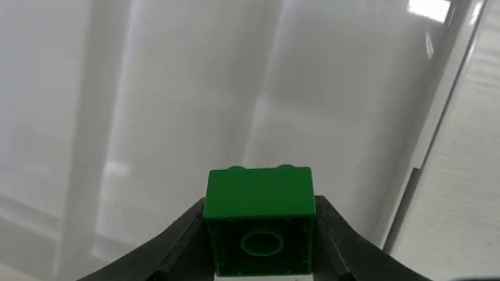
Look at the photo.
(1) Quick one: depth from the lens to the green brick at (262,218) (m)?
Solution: ~0.120 meters
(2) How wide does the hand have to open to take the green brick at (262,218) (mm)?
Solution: ~31 millimeters
